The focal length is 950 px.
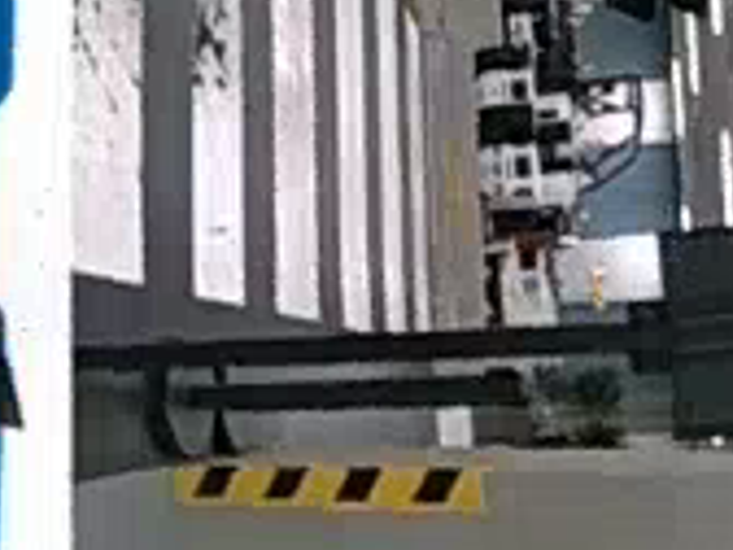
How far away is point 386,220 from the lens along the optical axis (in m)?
5.238

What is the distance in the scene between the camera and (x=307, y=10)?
3.857 metres

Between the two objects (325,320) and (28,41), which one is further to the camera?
(325,320)

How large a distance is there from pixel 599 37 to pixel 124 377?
861.1 cm

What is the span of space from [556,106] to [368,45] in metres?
5.375

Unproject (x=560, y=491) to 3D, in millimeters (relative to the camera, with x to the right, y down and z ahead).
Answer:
(439, 497, 2207)

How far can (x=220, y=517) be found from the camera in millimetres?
2374

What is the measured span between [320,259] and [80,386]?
1.987 metres

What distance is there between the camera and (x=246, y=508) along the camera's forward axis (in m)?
2.361

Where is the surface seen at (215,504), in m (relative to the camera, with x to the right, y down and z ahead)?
(-0.387, 0.584, 2.380)

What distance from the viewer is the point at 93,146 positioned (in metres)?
2.118

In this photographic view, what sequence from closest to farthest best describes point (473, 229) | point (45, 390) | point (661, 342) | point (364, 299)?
point (45, 390)
point (661, 342)
point (364, 299)
point (473, 229)

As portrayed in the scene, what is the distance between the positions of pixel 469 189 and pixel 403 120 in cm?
191.7

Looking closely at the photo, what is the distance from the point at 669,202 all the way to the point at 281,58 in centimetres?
796.7

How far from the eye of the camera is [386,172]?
5.279 meters

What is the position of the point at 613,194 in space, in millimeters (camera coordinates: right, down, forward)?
(2680, -885, 10721)

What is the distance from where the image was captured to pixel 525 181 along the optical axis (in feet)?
31.619

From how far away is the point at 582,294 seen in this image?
1116.2cm

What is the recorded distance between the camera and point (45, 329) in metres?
0.509

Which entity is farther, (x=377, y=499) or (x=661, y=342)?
(x=377, y=499)

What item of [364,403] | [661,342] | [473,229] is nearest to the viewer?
[661,342]

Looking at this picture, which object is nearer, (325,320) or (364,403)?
(364,403)

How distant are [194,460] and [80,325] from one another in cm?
64.4
